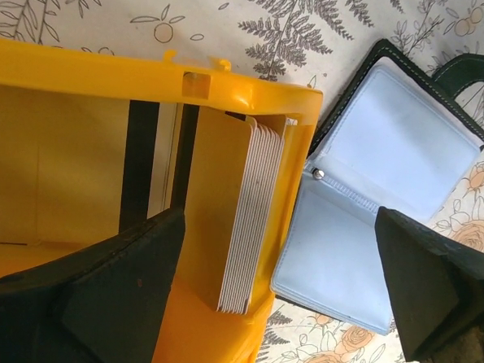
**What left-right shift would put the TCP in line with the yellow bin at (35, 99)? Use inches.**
Left: 4.1 inches

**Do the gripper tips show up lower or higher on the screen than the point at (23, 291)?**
Higher

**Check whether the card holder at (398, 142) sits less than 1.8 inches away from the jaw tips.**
No

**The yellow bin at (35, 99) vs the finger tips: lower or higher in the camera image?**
Higher

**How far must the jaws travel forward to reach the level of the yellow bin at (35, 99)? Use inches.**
About 1.5 inches

